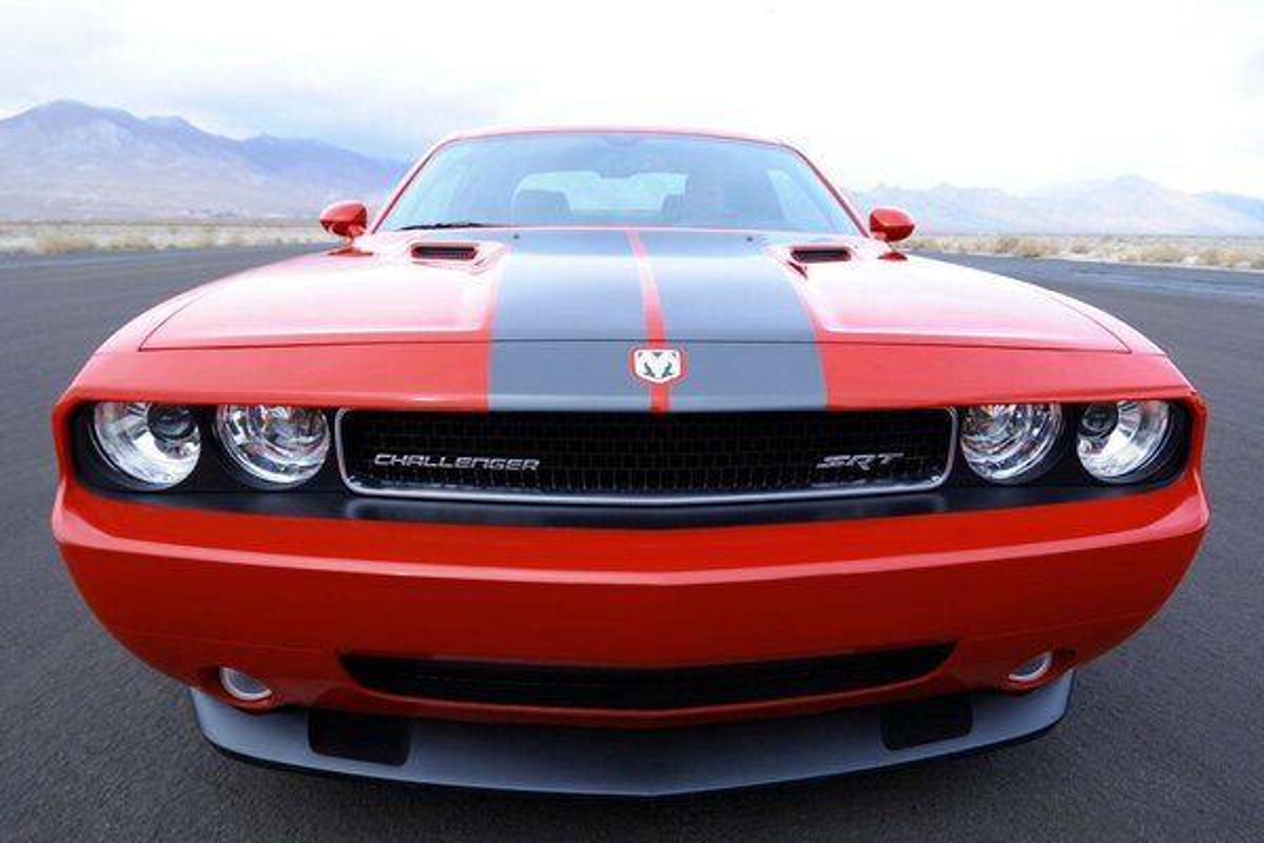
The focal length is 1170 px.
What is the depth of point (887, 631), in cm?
182.6
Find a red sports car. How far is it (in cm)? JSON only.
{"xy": [626, 481], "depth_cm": 185.2}
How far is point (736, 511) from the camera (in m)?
1.824
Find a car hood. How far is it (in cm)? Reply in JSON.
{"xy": [624, 298], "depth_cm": 197.9}
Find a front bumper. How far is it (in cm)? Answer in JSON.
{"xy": [618, 599], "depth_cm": 173.5}
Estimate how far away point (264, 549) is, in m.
1.784
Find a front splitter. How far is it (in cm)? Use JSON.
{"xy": [635, 749], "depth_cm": 193.9}
